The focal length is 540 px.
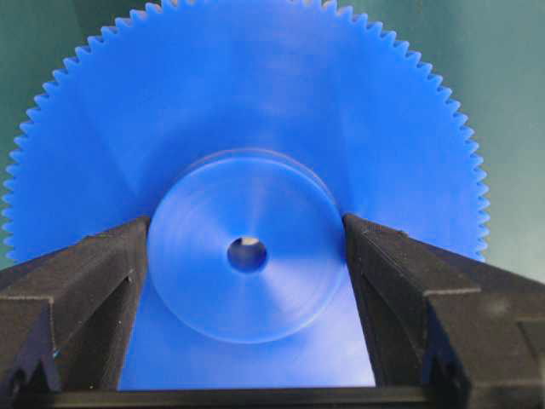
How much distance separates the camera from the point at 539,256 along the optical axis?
0.26 m

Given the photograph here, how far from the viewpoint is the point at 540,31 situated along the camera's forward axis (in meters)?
0.22

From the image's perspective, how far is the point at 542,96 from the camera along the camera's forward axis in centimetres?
23.0

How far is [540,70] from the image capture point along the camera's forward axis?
8.92 inches
